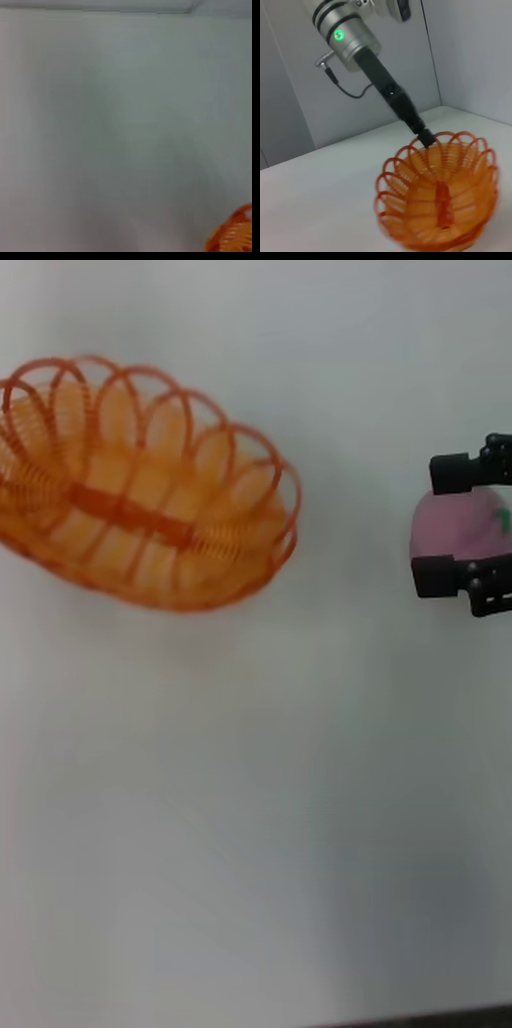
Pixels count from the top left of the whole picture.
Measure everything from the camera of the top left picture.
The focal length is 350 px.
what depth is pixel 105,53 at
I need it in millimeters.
About 381 mm from the camera.
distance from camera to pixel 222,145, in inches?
16.5 in.
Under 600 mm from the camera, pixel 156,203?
yes
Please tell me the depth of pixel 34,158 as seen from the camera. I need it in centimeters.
29.0 cm.
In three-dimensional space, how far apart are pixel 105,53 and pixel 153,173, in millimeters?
Close to 138 mm.
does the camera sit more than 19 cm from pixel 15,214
yes
